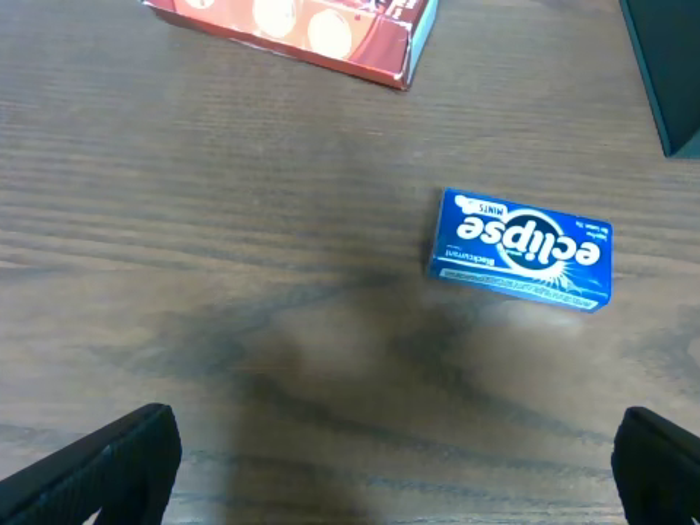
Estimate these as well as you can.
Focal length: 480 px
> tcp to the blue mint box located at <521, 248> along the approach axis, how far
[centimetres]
about 11.0 cm
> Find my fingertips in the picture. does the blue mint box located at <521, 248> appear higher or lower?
higher
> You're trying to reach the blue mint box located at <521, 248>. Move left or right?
right
